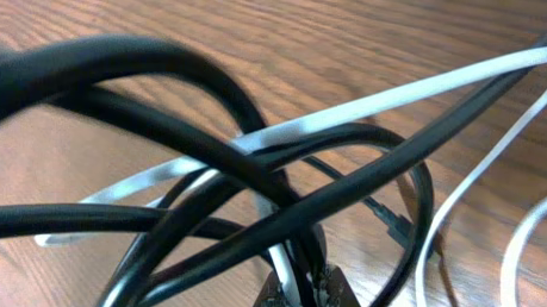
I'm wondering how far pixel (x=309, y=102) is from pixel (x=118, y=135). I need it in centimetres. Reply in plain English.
They're about 17.6 cm apart.
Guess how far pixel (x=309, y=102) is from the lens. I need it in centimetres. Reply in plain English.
Somewhere near 22.3 cm.
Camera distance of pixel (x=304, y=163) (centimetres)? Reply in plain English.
I'd say 21.7 cm.
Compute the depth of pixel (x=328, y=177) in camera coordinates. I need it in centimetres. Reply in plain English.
Around 20.7 cm.
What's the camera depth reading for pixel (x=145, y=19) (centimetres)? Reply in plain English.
Pixel (x=145, y=19) sits about 32.7 cm away.
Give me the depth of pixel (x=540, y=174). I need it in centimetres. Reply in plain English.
Around 15.2 cm.
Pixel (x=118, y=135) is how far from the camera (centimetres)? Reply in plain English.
About 32.1 cm from the camera.
